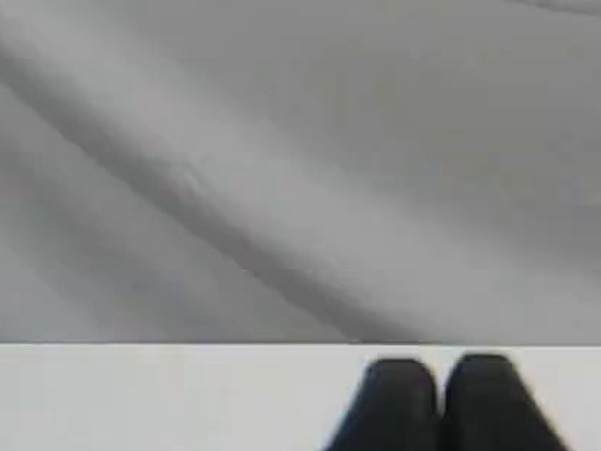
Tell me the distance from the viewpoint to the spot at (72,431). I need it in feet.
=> 2 ft.
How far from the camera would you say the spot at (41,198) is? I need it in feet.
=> The camera is 4 ft from the spot at (41,198).
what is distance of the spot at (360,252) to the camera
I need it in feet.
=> Approximately 4 ft.
